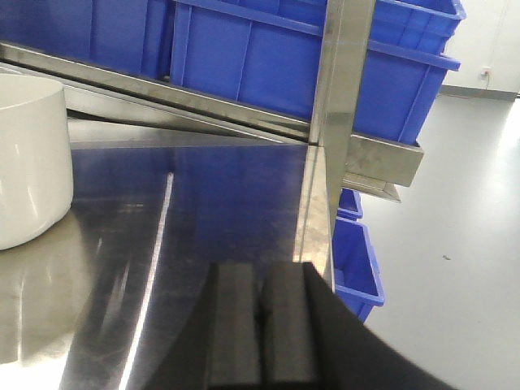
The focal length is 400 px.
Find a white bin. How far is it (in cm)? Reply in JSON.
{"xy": [28, 158], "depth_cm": 31.1}
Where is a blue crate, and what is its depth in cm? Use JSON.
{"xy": [353, 260], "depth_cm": 124.1}
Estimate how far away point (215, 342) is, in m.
0.080
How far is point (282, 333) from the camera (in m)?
0.084
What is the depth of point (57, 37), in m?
0.733
